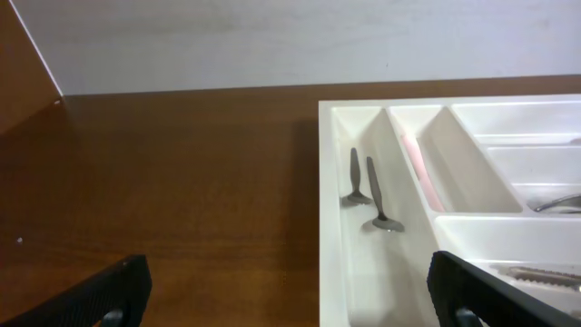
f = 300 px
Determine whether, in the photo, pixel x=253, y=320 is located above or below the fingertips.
Below
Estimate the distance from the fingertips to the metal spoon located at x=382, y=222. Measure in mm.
About 226 mm
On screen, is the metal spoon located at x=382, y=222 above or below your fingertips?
Above
